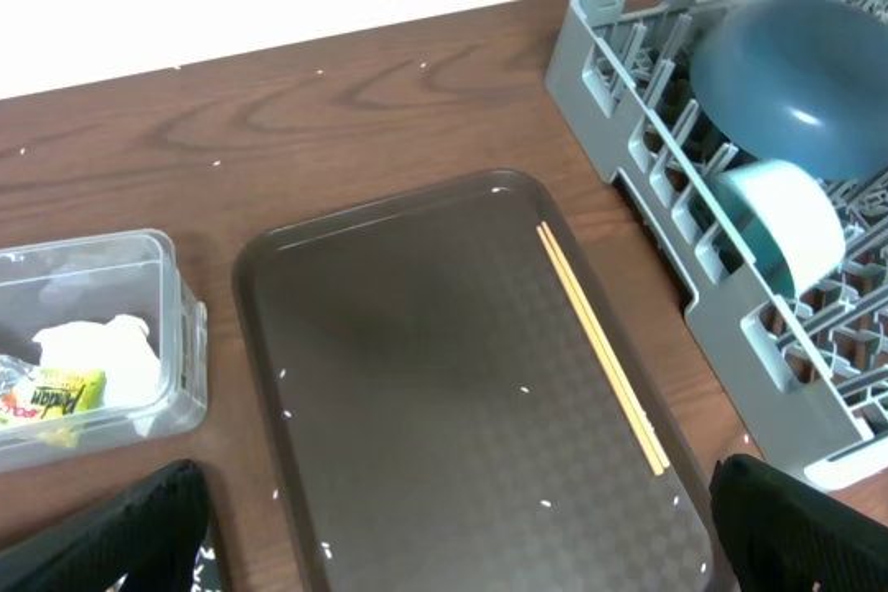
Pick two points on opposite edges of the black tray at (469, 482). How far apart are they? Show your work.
True size ~ 30.1 cm
Edge pixels: (277, 456), (640, 369)
Size in pixels = sqrt((640 - 277)**2 + (456 - 369)**2) = 373 px
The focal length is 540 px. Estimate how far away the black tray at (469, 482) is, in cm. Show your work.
Depth = focal length * true size / size in pixels = 540 * 30.1 / 373 = 43.6 cm
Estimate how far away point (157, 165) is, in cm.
51.8
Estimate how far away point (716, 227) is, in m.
0.418
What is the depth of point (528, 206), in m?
0.521
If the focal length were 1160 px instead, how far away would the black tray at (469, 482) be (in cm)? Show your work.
Depth = focal length * true size / size in pixels = 1160 * 30.1 / 373 = 93.6 cm
